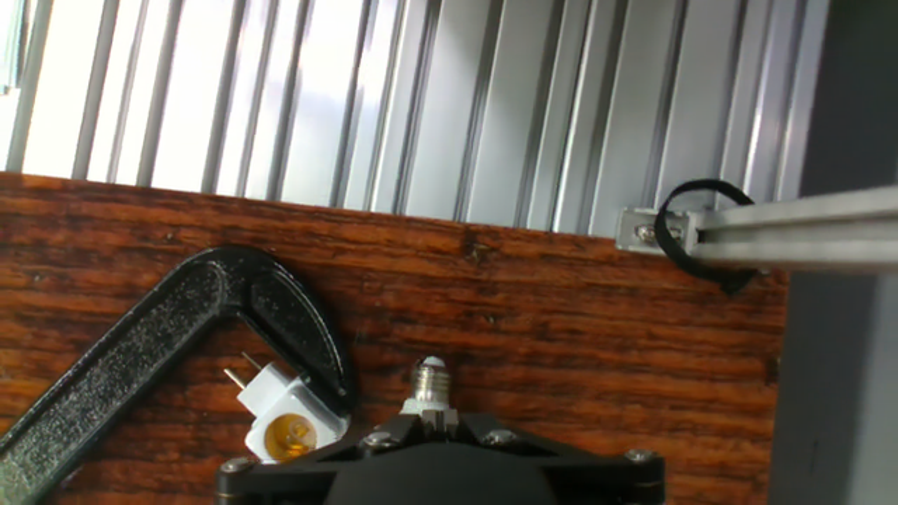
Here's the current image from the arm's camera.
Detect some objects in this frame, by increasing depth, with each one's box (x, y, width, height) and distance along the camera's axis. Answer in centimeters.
- white light socket adapter: [224, 355, 125, 109], 36.9 cm
- black metal clamp: [0, 247, 358, 257], 38.6 cm
- black cable tie: [654, 180, 104, 115], 38.6 cm

